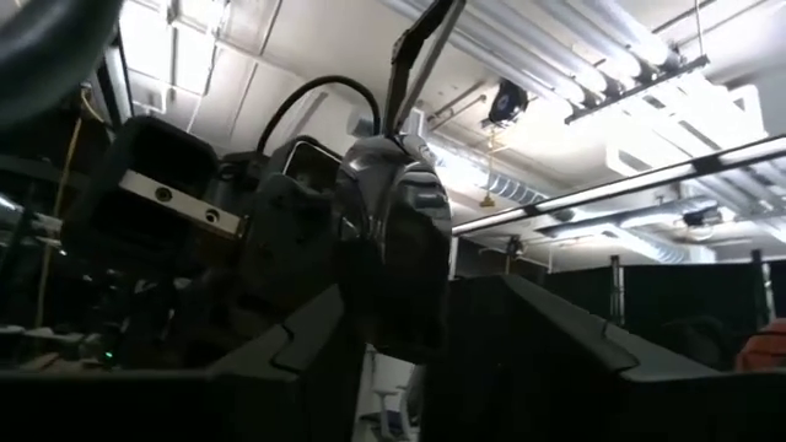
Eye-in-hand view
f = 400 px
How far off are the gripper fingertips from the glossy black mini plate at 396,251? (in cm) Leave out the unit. 3.2
